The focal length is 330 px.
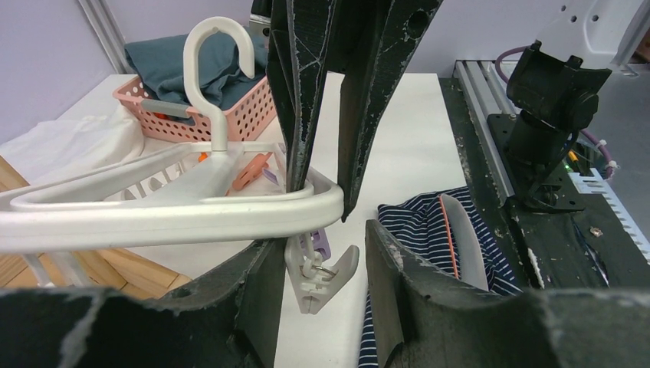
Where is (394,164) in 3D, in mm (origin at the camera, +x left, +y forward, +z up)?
(-90, 469, 29)

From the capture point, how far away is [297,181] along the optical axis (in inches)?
5.40

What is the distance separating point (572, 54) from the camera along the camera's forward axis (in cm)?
33.6

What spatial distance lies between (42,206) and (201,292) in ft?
0.24

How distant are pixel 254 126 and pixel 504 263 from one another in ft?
1.25

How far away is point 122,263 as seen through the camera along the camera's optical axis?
0.32m

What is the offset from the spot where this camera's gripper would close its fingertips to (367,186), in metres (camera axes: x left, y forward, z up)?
(-0.051, 0.292, 0.016)

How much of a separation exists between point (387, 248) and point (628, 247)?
1.272 feet

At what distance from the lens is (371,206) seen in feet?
1.36

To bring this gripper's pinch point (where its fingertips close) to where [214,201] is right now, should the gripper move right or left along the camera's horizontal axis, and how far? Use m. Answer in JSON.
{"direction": "left", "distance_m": 0.038}

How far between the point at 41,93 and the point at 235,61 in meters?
0.36

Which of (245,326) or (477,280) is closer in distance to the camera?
(245,326)

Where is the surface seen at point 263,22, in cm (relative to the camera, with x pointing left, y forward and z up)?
(3.3, 16.2, 7.9)

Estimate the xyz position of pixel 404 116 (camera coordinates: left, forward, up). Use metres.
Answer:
(-0.124, 0.554, 0.115)

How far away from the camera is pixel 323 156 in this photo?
0.49 meters

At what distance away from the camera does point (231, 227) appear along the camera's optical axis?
109 mm

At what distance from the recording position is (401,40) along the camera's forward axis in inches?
4.79

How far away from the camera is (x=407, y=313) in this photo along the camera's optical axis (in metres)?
0.07

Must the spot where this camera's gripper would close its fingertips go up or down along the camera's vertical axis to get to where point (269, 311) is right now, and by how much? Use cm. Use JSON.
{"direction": "down", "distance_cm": 2.0}

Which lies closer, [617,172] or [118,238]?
[118,238]

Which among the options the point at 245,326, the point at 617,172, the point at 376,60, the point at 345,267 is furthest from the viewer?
the point at 617,172

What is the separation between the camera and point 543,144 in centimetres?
40.7

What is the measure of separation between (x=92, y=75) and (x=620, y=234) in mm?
915

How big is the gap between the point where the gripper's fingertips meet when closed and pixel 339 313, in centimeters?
20.2

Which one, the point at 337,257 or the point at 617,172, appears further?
the point at 617,172

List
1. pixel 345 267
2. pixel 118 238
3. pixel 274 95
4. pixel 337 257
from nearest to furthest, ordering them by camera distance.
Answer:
1. pixel 118 238
2. pixel 345 267
3. pixel 274 95
4. pixel 337 257
